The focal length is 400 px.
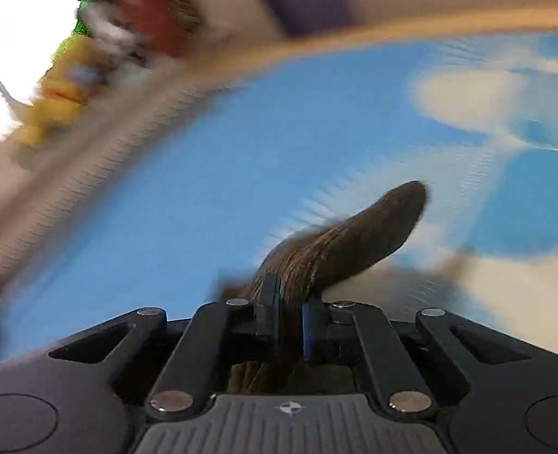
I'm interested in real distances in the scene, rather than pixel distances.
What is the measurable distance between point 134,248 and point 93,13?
1.174 m

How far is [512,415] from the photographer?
0.051 metres

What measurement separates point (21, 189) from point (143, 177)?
1.385 ft

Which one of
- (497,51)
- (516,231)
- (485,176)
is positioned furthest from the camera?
(497,51)

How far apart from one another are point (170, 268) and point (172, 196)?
0.624 ft

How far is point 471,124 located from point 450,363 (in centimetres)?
37.6

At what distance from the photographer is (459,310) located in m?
0.251

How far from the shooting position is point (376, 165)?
41.9 centimetres

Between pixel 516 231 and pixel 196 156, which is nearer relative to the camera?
pixel 516 231

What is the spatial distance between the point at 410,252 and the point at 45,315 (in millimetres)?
568

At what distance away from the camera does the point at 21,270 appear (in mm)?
800

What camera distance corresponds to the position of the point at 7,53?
1.454m

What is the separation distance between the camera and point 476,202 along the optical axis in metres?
0.309

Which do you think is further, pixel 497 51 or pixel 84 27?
pixel 84 27

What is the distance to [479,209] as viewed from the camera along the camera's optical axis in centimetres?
30.3

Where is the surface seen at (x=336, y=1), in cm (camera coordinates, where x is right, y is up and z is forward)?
(15.8, 62.0, 98.1)

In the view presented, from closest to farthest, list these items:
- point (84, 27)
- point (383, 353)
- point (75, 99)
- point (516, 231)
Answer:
point (383, 353) < point (516, 231) < point (75, 99) < point (84, 27)

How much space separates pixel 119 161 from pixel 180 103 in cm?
25.8

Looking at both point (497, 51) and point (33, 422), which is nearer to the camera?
point (33, 422)

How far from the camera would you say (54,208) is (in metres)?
0.963

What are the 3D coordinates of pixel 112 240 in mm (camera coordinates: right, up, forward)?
(-280, -26, 637)

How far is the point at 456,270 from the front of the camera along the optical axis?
27.5 centimetres

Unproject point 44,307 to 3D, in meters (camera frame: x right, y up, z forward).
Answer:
(-0.400, -0.145, 0.595)
